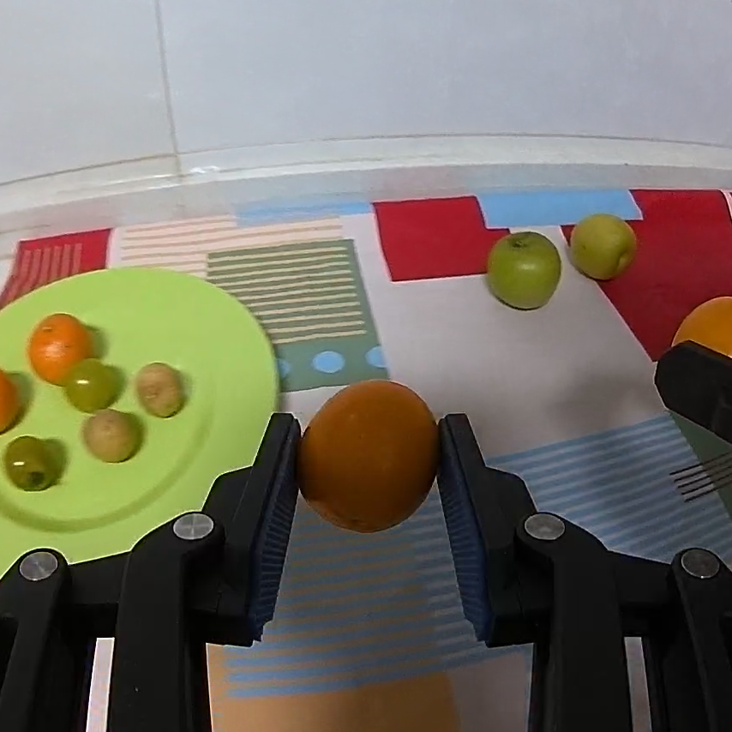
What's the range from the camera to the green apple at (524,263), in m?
0.317m.
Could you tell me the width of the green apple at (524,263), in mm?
48mm.
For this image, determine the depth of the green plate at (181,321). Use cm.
30.4cm.
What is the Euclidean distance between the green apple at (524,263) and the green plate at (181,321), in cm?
21.3cm.
